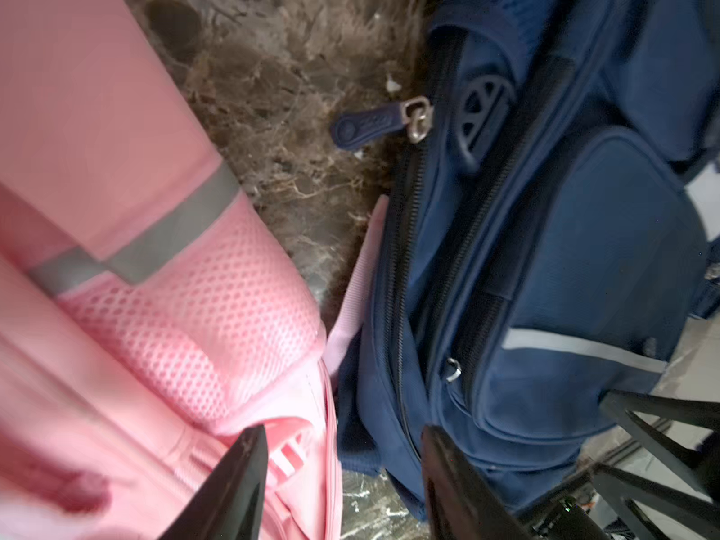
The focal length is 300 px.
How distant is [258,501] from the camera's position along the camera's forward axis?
0.289 feet

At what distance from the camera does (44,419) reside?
0.085m

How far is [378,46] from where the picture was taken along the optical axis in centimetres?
12.6

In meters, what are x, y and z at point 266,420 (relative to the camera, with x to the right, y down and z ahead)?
(-0.043, 0.065, 0.136)

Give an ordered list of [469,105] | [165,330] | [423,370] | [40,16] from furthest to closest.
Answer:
[423,370] > [469,105] > [165,330] > [40,16]

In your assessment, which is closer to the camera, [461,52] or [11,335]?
[11,335]

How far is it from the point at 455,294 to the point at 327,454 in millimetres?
105

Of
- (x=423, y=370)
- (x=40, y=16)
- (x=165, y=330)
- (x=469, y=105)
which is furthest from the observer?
(x=423, y=370)

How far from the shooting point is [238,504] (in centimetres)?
7.1

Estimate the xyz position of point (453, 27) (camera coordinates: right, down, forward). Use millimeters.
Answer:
(37, -90, 122)

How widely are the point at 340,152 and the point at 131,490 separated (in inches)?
5.85

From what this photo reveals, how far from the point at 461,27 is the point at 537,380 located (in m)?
0.174

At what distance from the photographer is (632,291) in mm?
205

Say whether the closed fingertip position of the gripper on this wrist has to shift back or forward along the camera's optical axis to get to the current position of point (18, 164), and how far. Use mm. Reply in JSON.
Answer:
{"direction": "back", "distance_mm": 23}

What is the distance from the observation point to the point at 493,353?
15.2 cm

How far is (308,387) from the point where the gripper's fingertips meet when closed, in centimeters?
4.9

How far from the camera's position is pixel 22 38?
67mm

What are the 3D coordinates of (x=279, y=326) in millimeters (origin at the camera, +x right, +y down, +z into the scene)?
(-32, 21, 116)

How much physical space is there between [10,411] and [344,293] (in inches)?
5.02

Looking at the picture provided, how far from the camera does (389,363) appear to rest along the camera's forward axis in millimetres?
141

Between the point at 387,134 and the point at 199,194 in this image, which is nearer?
the point at 199,194

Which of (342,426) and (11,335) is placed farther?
(342,426)

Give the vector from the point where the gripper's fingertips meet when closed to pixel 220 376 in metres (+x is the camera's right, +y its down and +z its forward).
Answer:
(-0.048, -0.012, 0.018)

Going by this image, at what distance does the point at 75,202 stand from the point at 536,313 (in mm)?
193

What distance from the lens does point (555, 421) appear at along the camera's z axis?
8.09 inches

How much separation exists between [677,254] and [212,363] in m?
0.293

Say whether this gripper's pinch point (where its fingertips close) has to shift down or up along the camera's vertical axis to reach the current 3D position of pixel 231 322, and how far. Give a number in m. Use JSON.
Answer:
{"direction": "up", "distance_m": 0.032}
